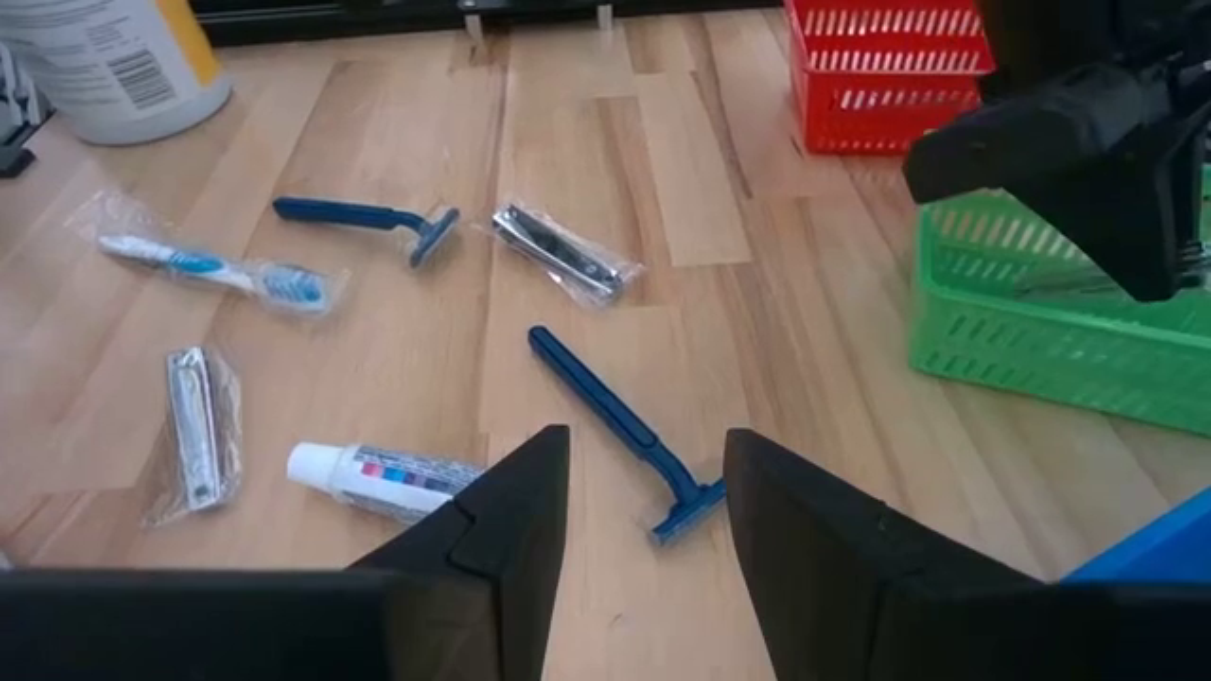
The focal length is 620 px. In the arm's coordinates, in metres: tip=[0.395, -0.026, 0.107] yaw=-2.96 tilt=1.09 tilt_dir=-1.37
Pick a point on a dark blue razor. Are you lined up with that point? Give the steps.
Dark blue razor: at (701, 498)
Spot straight below the gripper: (653, 646)
Offset right in the image ≈ 0.020 m
Offset up in the image ≈ 0.047 m
Image right, in the arm's axes = (cos(yaw), sin(yaw)) = (cos(-2.96), sin(-2.96)) = (-0.984, -0.181)
Image up, in the arm's axes = (-sin(yaw), cos(yaw)) = (0.181, -0.984)
Move = offset right × image right + offset up × image up = 0.020 × (-0.984, -0.181) + 0.047 × (0.181, -0.984) = (-0.011, -0.050) m
Target = tip + move = (0.395, -0.026) + (-0.011, -0.050) = (0.384, -0.076) m
Distance to move = √((-0.011)² + (-0.050)²) = 0.051 m
Lined up (within 0.02 m)? 0.051 ≥ 0.02, so no
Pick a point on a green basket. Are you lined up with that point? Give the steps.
Green basket: at (1104, 352)
Spot straight below the gripper: (653, 646)
Offset right in the image ≈ 0.171 m
Offset up in the image ≈ 0.089 m
Image right, in the arm's axes = (cos(yaw), sin(yaw)) = (cos(-2.96), sin(-2.96)) = (-0.984, -0.181)
Image up, in the arm's axes = (-sin(yaw), cos(yaw)) = (0.181, -0.984)
Move = offset right × image right + offset up × image up = 0.171 × (-0.984, -0.181) + 0.089 × (0.181, -0.984) = (-0.152, -0.119) m
Target = tip + move = (0.395, -0.026) + (-0.152, -0.119) = (0.243, -0.145) m
Distance to move = √((-0.152)² + (-0.119)²) = 0.193 m
Lined up (within 0.02 m)? 0.193 ≥ 0.02, so no
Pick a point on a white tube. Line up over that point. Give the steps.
White tube: at (392, 483)
Spot straight below the gripper: (653, 646)
Offset right in the image ≈ -0.090 m
Offset up in the image ≈ 0.049 m
Image right, in the arm's axes = (cos(yaw), sin(yaw)) = (cos(-2.96), sin(-2.96)) = (-0.984, -0.181)
Image up, in the arm's axes = (-sin(yaw), cos(yaw)) = (0.181, -0.984)
Move = offset right × image right + offset up × image up = -0.090 × (-0.984, -0.181) + 0.049 × (0.181, -0.984) = (0.097, -0.032) m
Target = tip + move = (0.395, -0.026) + (0.097, -0.032) = (0.492, -0.058) m
Distance to move = √(0.097² + (-0.032)²) = 0.102 m
Lined up before moving (within 0.02 m)? 0.102 ≥ 0.02, so no
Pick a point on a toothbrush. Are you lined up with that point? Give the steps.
Toothbrush: at (284, 284)
Spot straight below the gripper: (653, 646)
Offset right in the image ≈ -0.166 m
Offset up in the image ≈ 0.157 m
Image right, in the arm's axes = (cos(yaw), sin(yaw)) = (cos(-2.96), sin(-2.96)) = (-0.984, -0.181)
Image up, in the arm's axes = (-sin(yaw), cos(yaw)) = (0.181, -0.984)
Move = offset right × image right + offset up × image up = -0.166 × (-0.984, -0.181) + 0.157 × (0.181, -0.984) = (0.192, -0.124) m
Target = tip + move = (0.395, -0.026) + (0.192, -0.124) = (0.587, -0.150) m
Distance to move = √(0.192² + (-0.124)²) = 0.229 m
Lined up (within 0.02 m)? 0.229 ≥ 0.02, so no
